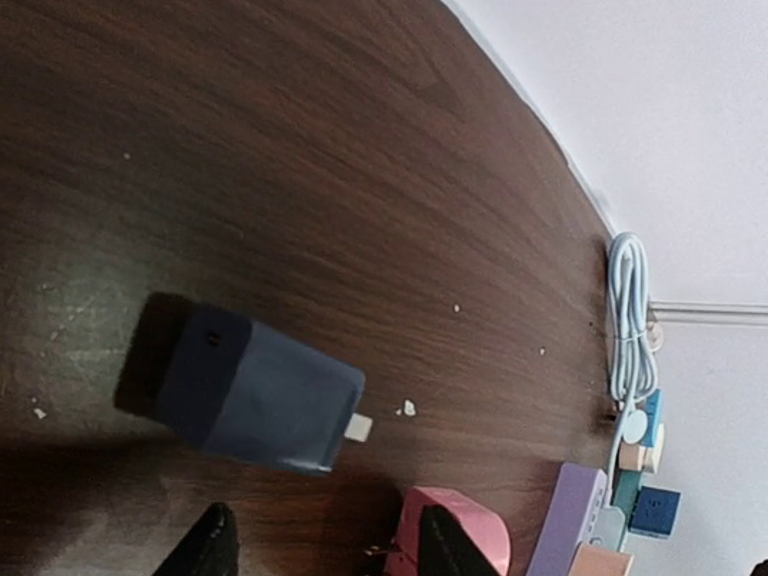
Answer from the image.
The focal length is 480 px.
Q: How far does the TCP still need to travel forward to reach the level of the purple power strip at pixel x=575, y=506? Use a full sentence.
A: The axial distance from the jaws to the purple power strip at pixel x=575, y=506 is 13.8 cm.
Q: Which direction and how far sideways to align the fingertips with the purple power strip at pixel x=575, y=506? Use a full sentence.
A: Measured sideways from the fingers, the position of the purple power strip at pixel x=575, y=506 is 18.3 cm right.
